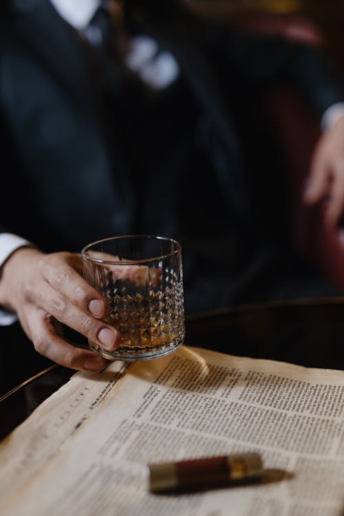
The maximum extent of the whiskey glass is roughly 4.0 inches.
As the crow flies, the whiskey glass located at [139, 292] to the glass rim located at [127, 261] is 1.5 inches.
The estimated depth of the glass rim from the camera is 25.7 inches.
